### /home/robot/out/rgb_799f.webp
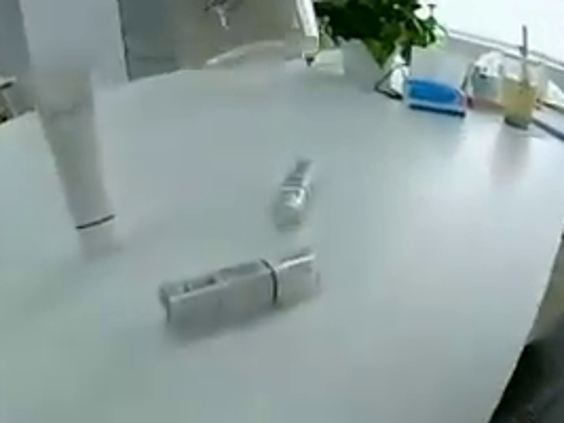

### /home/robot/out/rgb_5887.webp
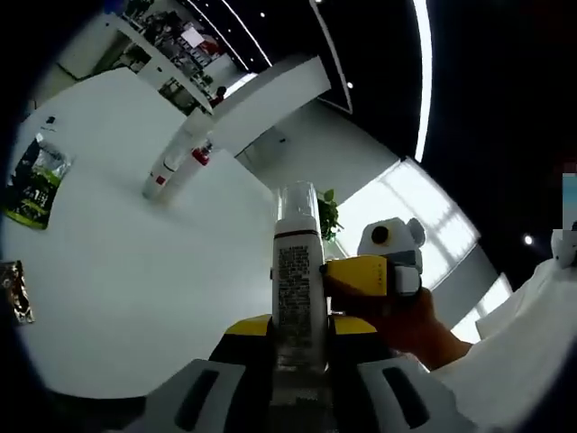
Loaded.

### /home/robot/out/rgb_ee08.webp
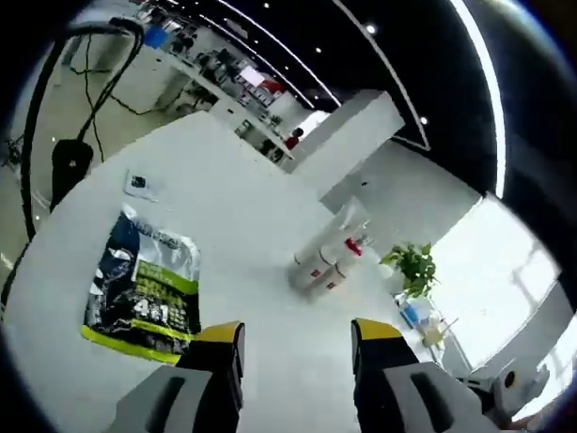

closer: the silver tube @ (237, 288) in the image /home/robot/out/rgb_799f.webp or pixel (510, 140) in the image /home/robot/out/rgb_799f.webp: The silver tube @ (237, 288) in the image /home/robot/out/rgb_799f.webp
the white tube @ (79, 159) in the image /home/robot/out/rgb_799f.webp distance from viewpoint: 0.361 m
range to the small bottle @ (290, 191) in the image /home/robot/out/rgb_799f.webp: 0.460 m
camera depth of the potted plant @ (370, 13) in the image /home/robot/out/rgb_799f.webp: 1.046 m
